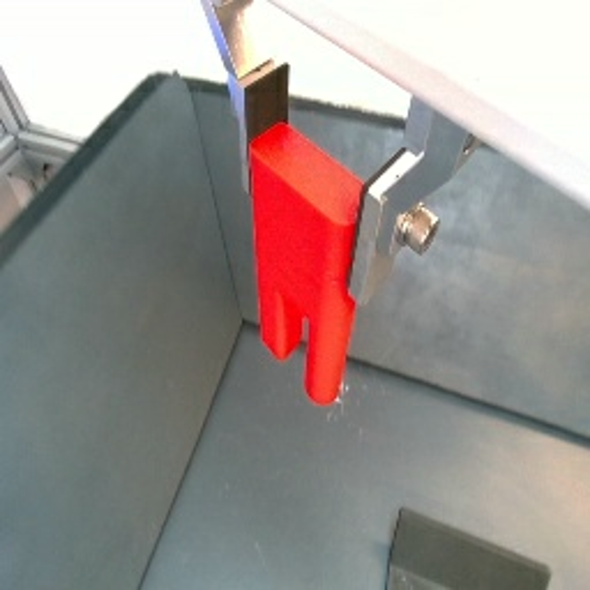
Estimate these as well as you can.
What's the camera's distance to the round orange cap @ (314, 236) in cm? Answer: No round orange cap visible
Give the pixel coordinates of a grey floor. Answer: (275, 496)
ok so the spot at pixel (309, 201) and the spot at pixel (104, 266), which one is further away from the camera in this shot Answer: The spot at pixel (104, 266)
